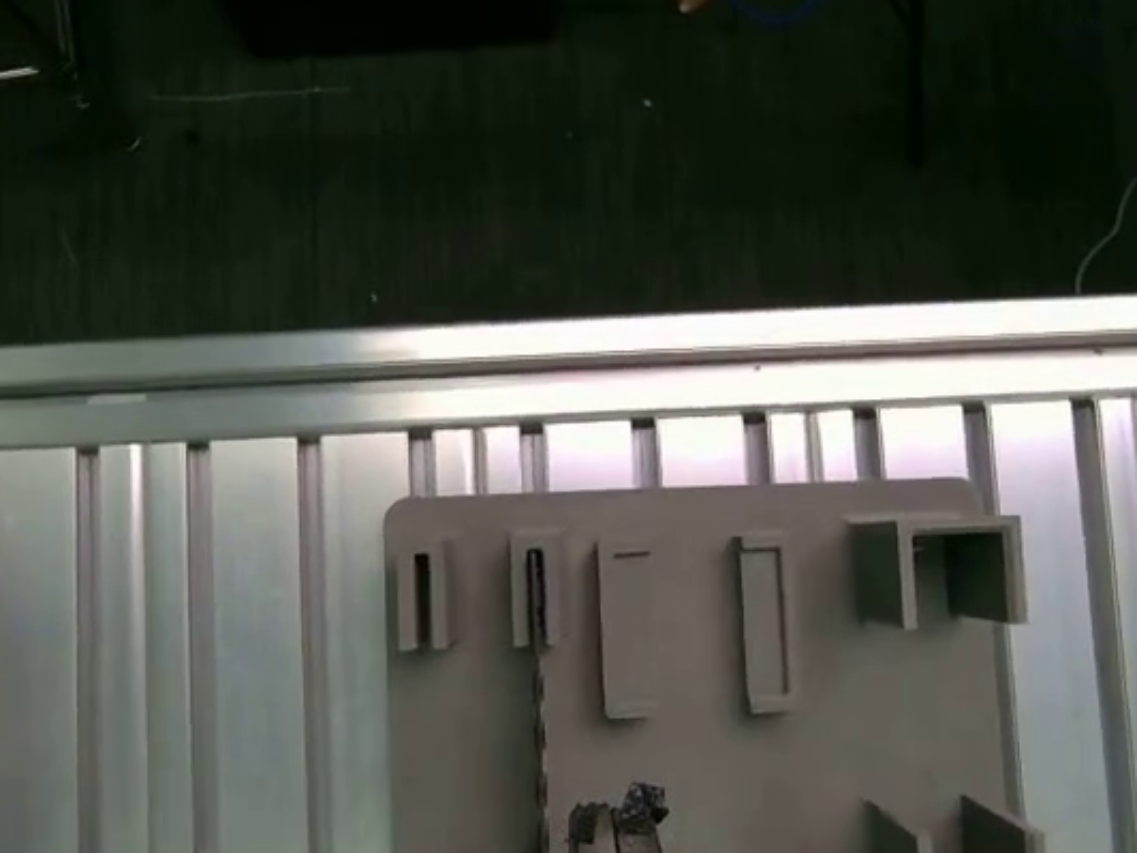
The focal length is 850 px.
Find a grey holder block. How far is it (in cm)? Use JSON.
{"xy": [975, 552], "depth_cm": 27.0}
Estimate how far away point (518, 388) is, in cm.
30.2
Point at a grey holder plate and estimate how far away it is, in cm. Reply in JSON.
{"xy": [766, 650], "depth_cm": 27.9}
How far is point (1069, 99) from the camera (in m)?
1.172
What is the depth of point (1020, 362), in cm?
30.3
